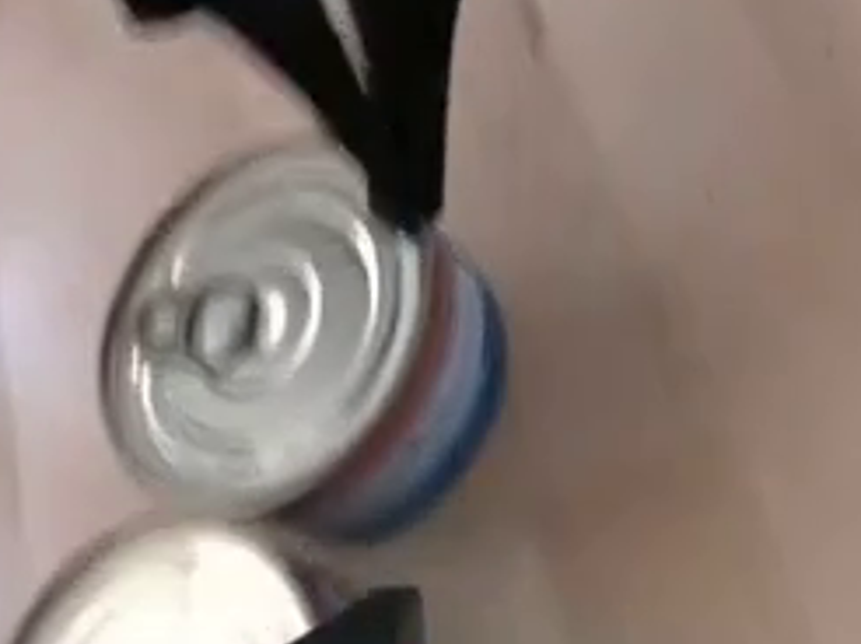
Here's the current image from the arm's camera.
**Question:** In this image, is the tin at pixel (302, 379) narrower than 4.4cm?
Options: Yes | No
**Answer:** No

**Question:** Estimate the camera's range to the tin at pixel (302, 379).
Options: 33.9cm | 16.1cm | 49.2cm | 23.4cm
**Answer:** 23.4cm

